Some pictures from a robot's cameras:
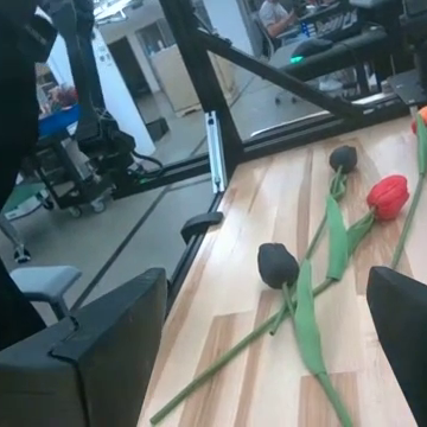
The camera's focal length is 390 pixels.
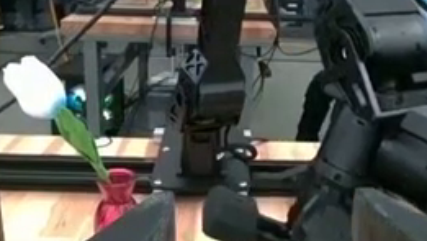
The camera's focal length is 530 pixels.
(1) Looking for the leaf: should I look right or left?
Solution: left
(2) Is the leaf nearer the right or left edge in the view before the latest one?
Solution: right
